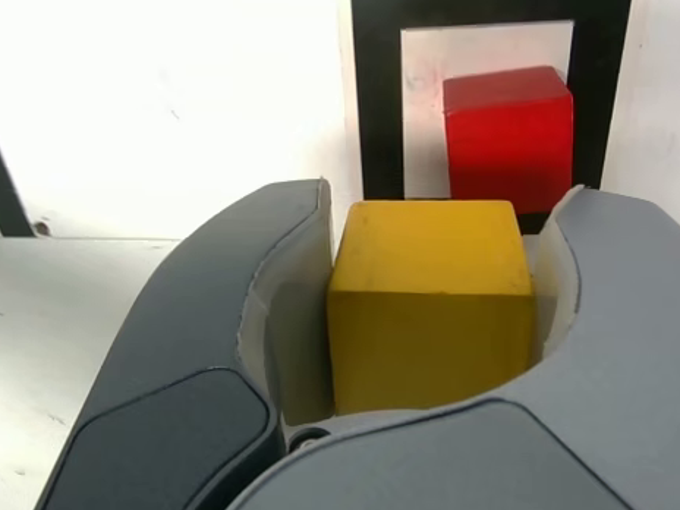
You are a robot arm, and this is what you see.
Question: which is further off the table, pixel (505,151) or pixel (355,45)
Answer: pixel (505,151)

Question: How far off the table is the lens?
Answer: 22.4 centimeters

